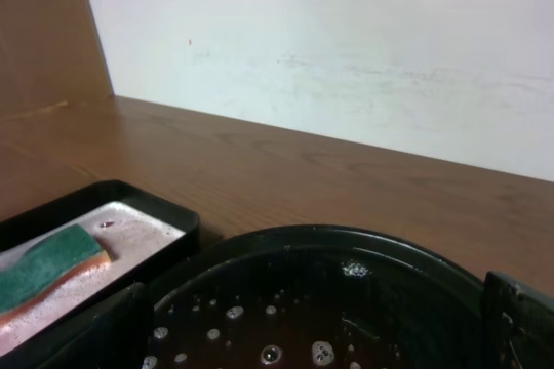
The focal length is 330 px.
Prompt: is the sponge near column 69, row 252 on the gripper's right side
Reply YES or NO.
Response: NO.

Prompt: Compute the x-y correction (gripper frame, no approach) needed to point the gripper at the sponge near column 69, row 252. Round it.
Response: Left: 0.24 m, then down: 0.13 m.

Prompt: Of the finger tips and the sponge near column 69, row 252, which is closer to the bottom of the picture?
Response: The finger tips.

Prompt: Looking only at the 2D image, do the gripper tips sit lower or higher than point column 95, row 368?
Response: Higher.

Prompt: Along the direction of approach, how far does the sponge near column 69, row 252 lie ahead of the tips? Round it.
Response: ~0.20 m.

